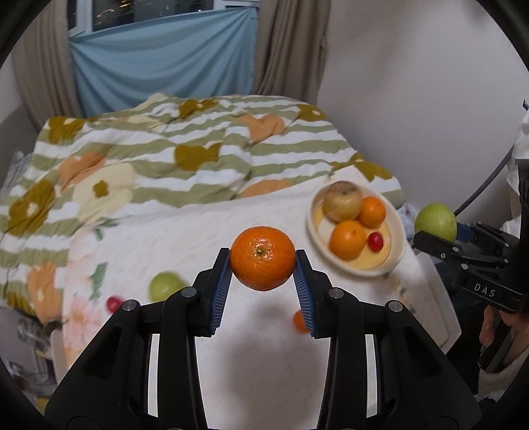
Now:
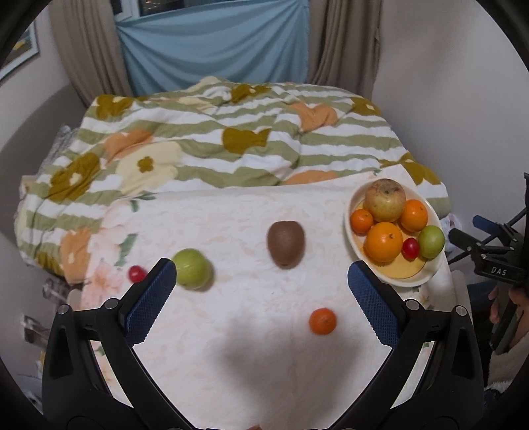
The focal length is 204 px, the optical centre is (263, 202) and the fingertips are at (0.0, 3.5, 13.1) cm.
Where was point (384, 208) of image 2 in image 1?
[343, 208]
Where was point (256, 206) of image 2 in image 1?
[221, 221]
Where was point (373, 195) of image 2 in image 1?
[331, 198]
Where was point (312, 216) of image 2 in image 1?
[276, 223]
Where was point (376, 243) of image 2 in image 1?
[340, 241]
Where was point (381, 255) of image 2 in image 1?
[347, 251]
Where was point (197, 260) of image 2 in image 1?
[174, 282]
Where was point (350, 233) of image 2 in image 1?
[315, 235]
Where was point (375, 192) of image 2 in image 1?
[333, 194]
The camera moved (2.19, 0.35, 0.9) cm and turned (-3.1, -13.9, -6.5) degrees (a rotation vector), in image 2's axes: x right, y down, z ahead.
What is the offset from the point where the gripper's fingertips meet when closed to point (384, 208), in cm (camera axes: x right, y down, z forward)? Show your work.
In image 1: (343, 208)
Lens distortion: too large to triangulate
Depth by eye ≈ 26.0 cm
Right of the camera ≈ 17.6 cm
Down from the camera ≈ 0.9 cm
Offset = (right, down, depth) - fingertips = (17.6, 0.9, 26.0) - (0.0, 3.5, 13.1) = (17.6, -2.6, 12.9) cm
Is that point where the fingertips would close? no
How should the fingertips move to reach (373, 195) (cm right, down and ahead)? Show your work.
In image 1: (331, 198)
Lens distortion: too large to triangulate
Depth by eye ≈ 27.5 cm
Right of the camera ≈ 16.5 cm
Down from the camera ≈ -1.0 cm
Offset = (right, down, depth) - fingertips = (16.5, -1.0, 27.5) - (0.0, 3.5, 13.1) = (16.5, -4.5, 14.4) cm
Is that point where the fingertips would close? no
